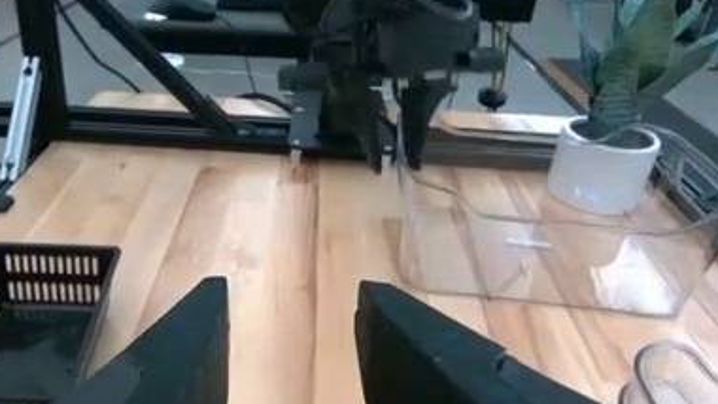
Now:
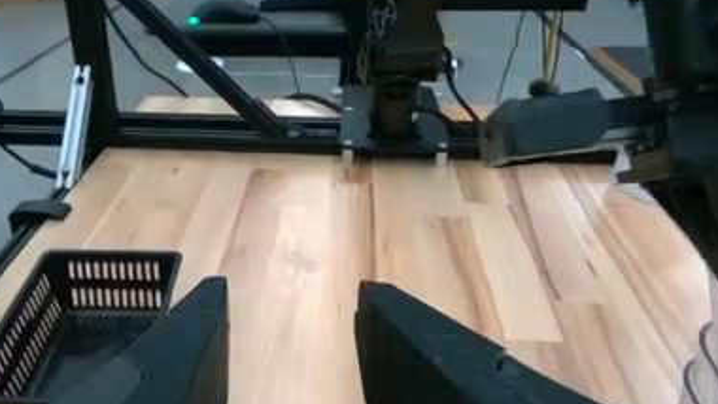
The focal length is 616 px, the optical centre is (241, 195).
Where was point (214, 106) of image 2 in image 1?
[165, 103]
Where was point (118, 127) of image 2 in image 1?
[67, 120]
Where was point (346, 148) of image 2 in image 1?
[295, 148]
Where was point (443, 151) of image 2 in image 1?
[387, 154]
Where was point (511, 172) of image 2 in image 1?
[453, 176]
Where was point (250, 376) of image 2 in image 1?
hidden
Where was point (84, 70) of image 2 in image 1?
[32, 61]
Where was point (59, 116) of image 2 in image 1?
[6, 106]
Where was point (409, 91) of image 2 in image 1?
[358, 94]
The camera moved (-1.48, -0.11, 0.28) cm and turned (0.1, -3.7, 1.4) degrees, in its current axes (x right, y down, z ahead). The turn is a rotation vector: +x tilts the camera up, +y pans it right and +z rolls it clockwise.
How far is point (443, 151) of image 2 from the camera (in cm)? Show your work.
Same point in image 1: (387, 154)
Lens distortion: small
With the camera's turn undone = (387, 154) rotated by (-0.1, 3.7, -1.4) degrees = (429, 150)
Disparity in x = 429 - 443 = -14 px
Pixels from centre = 429 - 241 = 188 px
Depth = (focal length · move right - pixels from centre · move ahead) / disparity = (616 · (-1.48) - 188 · 0.28) / (-14) = (-911.68 - 52.64) / (-14) = -964.32 / (-14) = 68.9 cm
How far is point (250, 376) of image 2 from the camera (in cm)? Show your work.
Same point in image 1: hidden, so can't triangulate
Estimated depth ≈ 43.4 cm
